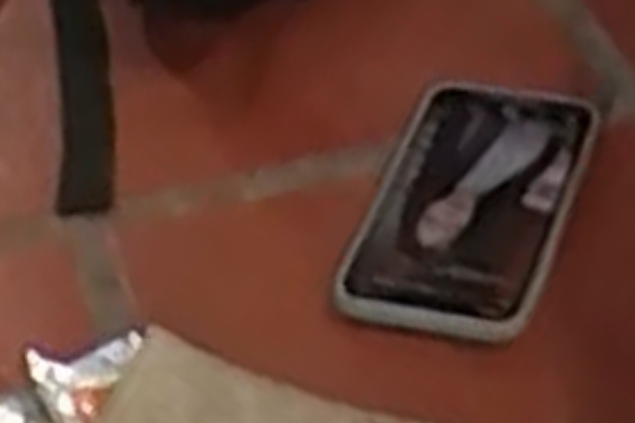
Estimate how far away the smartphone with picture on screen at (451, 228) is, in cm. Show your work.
Opposite edges: (511, 90), (421, 333)
Real size ~ 11.1 cm
Size in the image = sqrt((511 - 421)**2 + (333 - 90)**2) = 259 px
Focal length ~ 1810 px
Distance from the camera = focal length * real size / size in the image = 1810 * 11.1 / 259 = 77.6 cm
